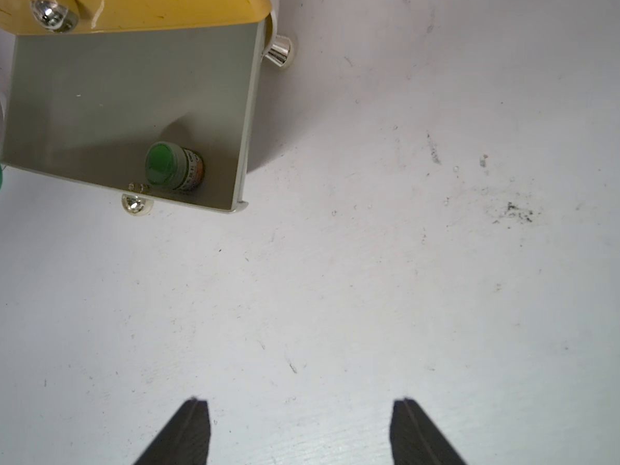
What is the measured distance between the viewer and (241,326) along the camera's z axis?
304 millimetres

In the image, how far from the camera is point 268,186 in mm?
294

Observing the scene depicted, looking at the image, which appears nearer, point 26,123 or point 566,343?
point 566,343

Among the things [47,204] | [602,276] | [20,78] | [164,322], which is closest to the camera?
[602,276]

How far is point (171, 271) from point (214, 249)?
0.168 feet

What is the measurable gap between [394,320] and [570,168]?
14.7cm

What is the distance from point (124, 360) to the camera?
0.345 metres

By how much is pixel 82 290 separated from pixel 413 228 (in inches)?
13.25

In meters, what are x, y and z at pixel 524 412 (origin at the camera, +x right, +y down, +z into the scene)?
(0.139, 0.109, 0.240)

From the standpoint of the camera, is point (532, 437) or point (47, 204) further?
point (47, 204)

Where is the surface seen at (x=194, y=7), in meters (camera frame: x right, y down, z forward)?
(-0.061, -0.111, 0.179)

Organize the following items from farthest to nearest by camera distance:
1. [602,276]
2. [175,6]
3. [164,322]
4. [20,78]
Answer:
[164,322], [20,78], [602,276], [175,6]

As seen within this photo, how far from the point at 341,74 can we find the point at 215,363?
25.3cm

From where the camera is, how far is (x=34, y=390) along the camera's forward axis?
1.270 ft

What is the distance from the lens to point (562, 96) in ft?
0.750

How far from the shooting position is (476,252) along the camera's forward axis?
246 mm

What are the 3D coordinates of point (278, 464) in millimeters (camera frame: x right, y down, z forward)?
(-27, 177, 295)

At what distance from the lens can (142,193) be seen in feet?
0.857

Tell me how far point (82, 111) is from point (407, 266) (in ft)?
0.921

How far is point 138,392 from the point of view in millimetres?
341

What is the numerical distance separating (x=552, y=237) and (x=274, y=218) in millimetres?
195

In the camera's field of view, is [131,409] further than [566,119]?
Yes

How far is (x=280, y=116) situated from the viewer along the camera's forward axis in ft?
0.949
